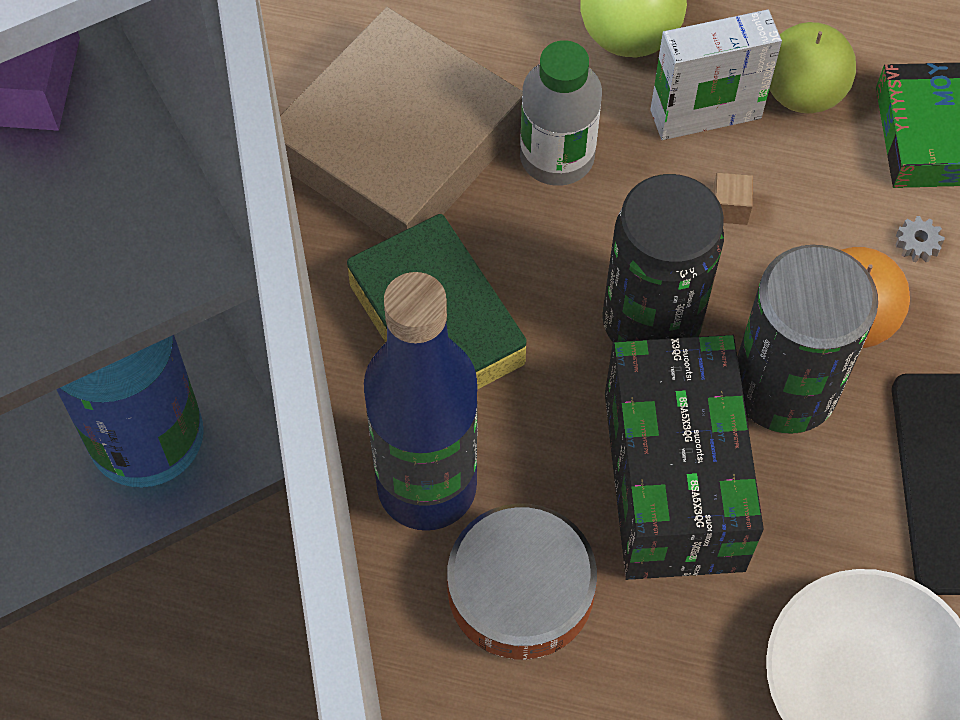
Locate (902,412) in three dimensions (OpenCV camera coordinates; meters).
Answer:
(0.257, 0.032, 1.040)

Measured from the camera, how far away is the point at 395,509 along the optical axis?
999mm

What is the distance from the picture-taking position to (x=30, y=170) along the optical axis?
0.834m

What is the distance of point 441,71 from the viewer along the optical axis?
1117 mm

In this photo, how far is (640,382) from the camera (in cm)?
97.8

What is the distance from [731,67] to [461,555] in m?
0.358

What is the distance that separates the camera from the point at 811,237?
110.4 cm

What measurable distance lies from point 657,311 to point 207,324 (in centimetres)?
27.8

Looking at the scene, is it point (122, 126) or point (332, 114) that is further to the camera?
point (332, 114)

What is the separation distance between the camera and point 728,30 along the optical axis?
3.513 ft

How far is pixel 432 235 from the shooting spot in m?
1.067

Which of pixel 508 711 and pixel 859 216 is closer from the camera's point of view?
pixel 508 711

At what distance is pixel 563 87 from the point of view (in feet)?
3.414

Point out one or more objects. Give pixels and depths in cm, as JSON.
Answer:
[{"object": "bottle", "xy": [422, 410], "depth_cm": 87.7}, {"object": "can", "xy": [804, 336], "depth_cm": 93.5}]

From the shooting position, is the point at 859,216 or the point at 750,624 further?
the point at 859,216

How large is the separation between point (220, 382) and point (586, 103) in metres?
0.282

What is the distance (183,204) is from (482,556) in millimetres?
276

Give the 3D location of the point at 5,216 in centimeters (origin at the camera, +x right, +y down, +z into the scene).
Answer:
(-22.8, -6.9, 82.2)
